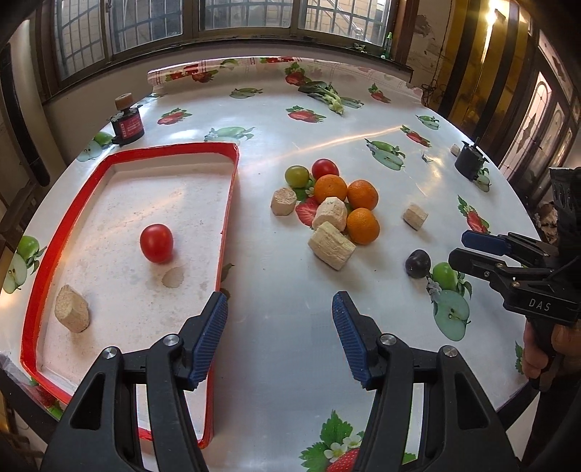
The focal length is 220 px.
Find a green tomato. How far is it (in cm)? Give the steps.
Location: (297, 176)
Edges: (284, 176), (309, 176)
Apparent span = 309 − 284 = 25 px
Actual span ≈ 2.8 cm
Distance from the camera = focal length × actual span ÷ apparent span = 220 × 2.8 ÷ 25 = 24.6 cm
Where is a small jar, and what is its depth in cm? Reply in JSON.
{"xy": [128, 126], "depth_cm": 29.4}
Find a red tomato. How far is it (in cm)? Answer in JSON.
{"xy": [156, 241], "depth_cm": 16.8}
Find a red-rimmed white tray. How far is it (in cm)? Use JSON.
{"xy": [178, 186], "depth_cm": 24.5}
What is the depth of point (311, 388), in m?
0.134
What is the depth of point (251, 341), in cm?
15.3
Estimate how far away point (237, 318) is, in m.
0.164
